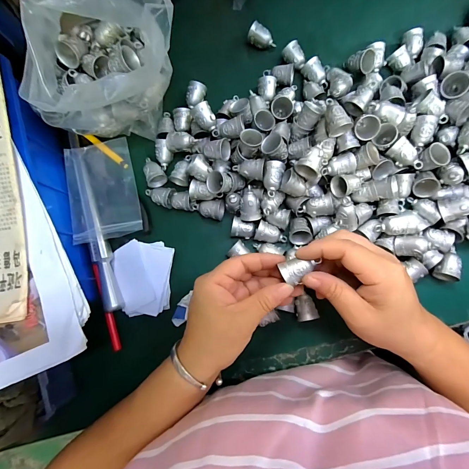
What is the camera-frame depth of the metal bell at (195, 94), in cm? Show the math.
Edges: (191, 80), (191, 108)
Actual size across the view: about 3.6 cm
Size in pixels = 108 - 80 = 28 px
Focal length: about 280 px
Distance from the camera = focal length * actual size / size in pixels = 280 * 3.6 / 28 = 36.0 cm
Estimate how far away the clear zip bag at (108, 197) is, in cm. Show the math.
Edges: (92, 145), (108, 238)
Actual size across the view: about 11.5 cm
Size in pixels = sqrt((108 - 92)^2 + (238 - 145)^2) = 94 px
Distance from the camera = focal length * actual size / size in pixels = 280 * 11.5 / 94 = 34.3 cm
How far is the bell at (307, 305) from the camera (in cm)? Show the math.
Edges: (303, 292), (309, 321)
Actual size across the view: about 3.3 cm
Size in pixels = sqrt((309 - 303)^2 + (321 - 292)^2) = 30 px
Distance from the camera = focal length * actual size / size in pixels = 280 * 3.3 / 30 = 30.8 cm
